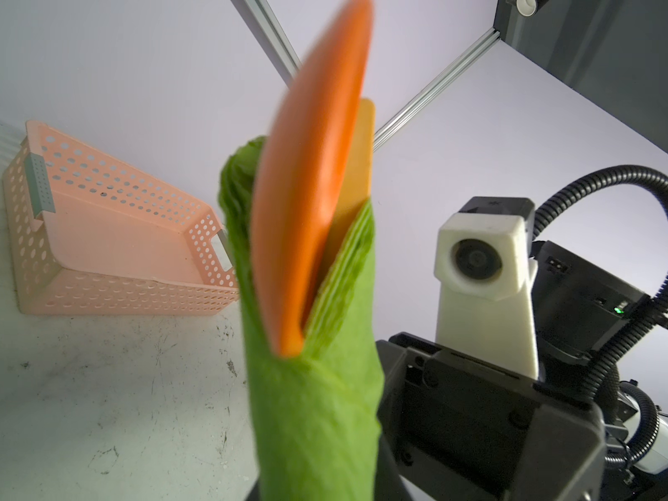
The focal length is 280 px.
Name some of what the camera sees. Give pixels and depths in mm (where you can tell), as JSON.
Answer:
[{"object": "paler orange utensil", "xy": [360, 151]}, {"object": "orange spoon", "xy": [306, 195]}, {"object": "napkin", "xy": [314, 412], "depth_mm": 57}]

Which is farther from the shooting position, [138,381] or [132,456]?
[138,381]

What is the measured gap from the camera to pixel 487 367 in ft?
0.479

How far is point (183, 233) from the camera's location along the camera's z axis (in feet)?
1.887

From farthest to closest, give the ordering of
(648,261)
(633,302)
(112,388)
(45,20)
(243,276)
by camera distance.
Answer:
1. (648,261)
2. (45,20)
3. (112,388)
4. (633,302)
5. (243,276)

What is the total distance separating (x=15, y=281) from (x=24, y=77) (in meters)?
0.290

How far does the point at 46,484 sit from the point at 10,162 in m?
0.364

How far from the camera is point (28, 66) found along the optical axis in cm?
37.6

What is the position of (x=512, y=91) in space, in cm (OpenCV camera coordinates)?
(49.4, -41.1, 78.1)

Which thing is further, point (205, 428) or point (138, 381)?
point (205, 428)

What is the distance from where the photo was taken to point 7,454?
215 mm

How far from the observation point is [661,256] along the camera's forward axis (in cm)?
62.8

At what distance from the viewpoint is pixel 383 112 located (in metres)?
0.822

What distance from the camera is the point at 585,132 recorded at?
2.320ft

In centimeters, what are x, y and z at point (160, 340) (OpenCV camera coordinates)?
(-24.1, 11.5, 38.9)

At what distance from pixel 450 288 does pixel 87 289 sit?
1.139ft

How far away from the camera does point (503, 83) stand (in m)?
0.792

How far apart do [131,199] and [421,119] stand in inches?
30.70
